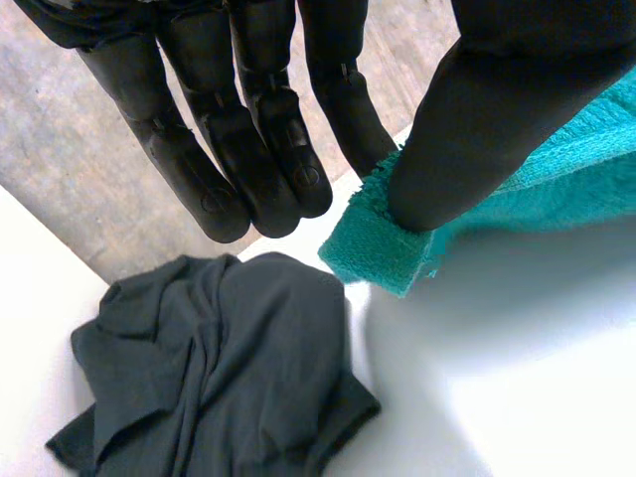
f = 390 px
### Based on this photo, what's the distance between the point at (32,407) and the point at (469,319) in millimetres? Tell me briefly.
approx 356 mm

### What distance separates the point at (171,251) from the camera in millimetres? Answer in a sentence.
The point at (171,251) sits about 607 mm away.

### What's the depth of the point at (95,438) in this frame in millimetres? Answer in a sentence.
I'd say 298 mm.

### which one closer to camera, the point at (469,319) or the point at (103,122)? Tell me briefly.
The point at (469,319), by the look of it.

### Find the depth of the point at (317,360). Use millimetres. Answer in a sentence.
It's 269 mm away.

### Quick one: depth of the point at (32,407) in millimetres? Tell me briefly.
Close to 321 mm.

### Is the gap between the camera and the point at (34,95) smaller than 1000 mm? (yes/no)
yes

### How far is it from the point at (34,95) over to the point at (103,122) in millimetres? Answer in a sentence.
They're about 82 mm apart.

